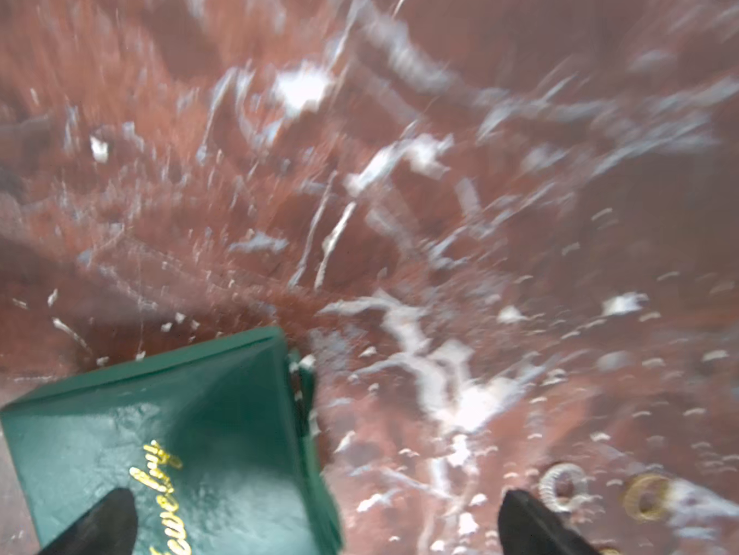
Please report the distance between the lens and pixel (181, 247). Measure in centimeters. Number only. 13.2
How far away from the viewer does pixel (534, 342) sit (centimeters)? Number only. 16.7
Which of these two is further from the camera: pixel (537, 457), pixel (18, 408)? pixel (537, 457)
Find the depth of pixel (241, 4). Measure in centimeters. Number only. 13.3
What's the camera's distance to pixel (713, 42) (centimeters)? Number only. 17.7
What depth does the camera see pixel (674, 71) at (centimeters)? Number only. 17.4
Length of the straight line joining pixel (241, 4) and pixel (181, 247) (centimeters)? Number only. 8.6
